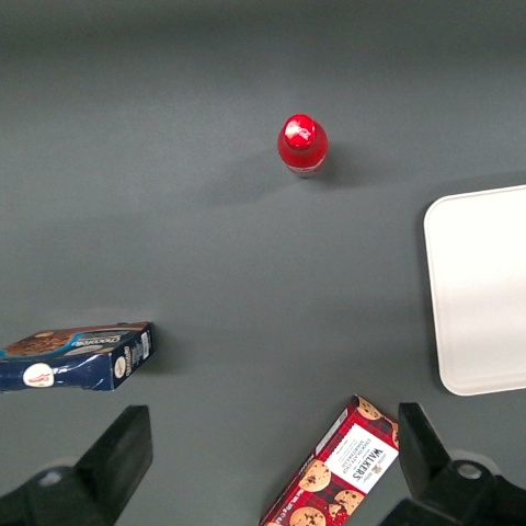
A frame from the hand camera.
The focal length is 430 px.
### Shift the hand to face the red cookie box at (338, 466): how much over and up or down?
0.057 metres right and 0.240 metres down.

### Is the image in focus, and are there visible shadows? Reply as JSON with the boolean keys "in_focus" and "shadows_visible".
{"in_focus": true, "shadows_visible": true}

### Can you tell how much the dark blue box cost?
No, I can't tell its price from the photo.

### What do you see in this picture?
I see a grey surface with a dark blue box, a red box with cookies pictured on it, a glossy red bottle-like object and part of a white rounded-corner tray or board, with two dark gripper fingers at the bottom edge.

